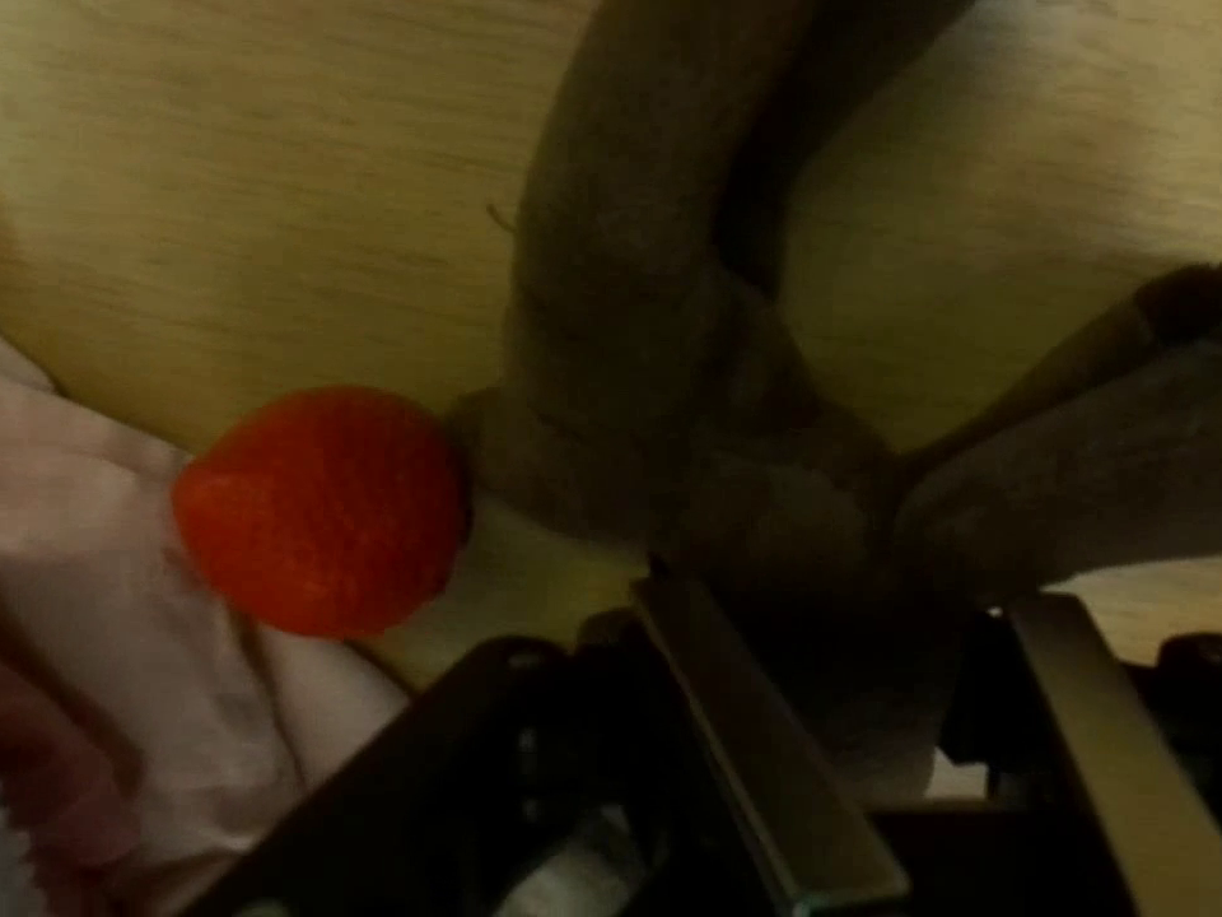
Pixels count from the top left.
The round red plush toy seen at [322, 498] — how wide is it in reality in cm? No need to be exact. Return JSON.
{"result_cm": 4}

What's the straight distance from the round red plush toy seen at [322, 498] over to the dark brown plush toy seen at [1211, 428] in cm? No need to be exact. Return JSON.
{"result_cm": 12}

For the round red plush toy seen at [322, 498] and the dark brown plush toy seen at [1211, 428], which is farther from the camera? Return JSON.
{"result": "round red plush toy"}

